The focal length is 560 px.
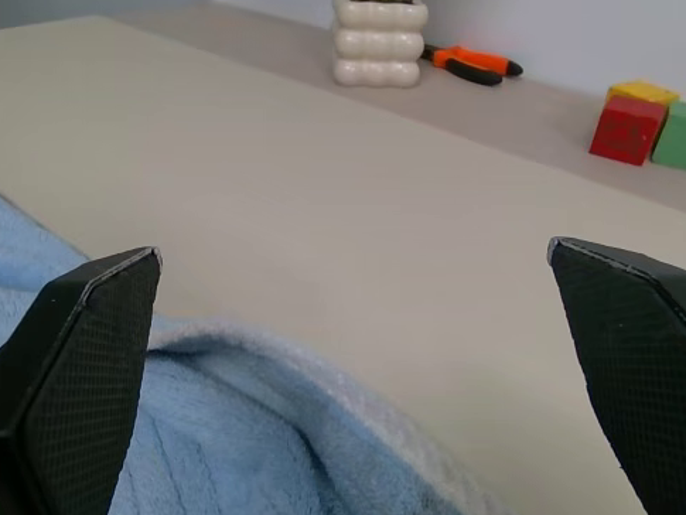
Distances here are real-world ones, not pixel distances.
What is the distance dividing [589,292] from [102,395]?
0.07m

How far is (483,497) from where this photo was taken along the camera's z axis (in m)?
0.16

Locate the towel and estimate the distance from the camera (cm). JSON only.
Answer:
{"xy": [183, 471], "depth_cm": 18.2}

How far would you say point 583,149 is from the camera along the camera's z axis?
0.46 m

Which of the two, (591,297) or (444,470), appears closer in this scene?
(591,297)

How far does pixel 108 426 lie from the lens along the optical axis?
0.07 meters

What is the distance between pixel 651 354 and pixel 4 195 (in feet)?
1.16

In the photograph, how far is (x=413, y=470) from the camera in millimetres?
158

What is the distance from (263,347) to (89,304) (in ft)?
0.36

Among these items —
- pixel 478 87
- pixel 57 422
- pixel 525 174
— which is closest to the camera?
pixel 57 422

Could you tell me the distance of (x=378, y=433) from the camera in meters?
0.16

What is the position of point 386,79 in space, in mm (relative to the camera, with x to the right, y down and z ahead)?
(44, -180, 562)

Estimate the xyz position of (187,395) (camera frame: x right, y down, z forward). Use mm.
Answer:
(-52, 46, 185)

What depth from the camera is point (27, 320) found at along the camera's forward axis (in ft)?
0.22

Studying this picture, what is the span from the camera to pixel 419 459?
16.0 centimetres

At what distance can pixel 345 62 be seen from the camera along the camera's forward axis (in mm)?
552

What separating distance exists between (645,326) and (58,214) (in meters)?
0.32
